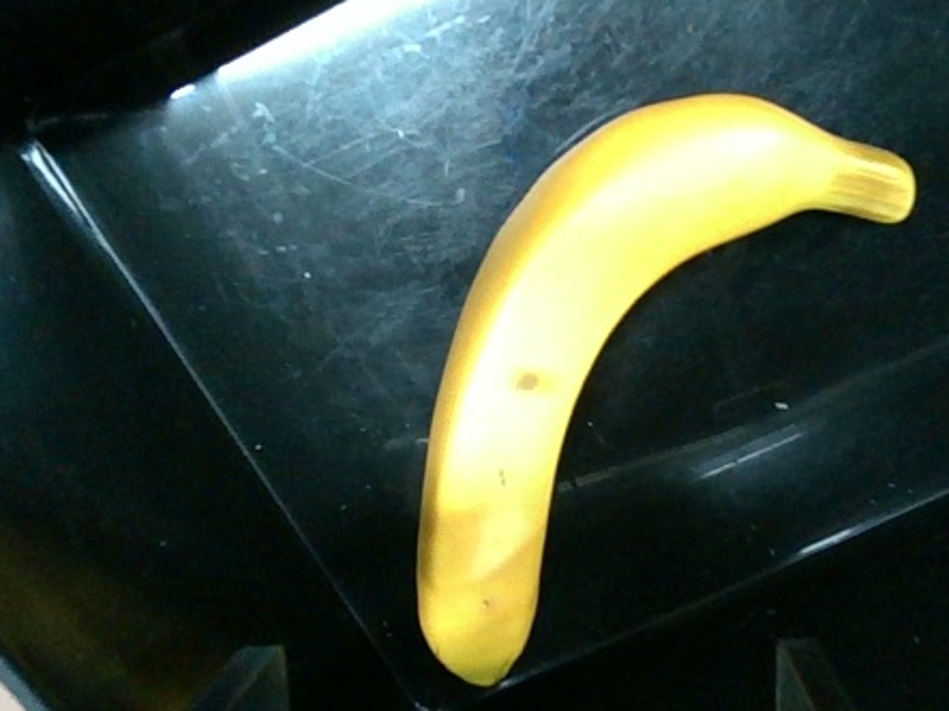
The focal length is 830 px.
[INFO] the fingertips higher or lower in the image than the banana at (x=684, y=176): lower
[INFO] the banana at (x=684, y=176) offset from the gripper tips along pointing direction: 0.040 m
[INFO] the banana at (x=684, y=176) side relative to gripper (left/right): right
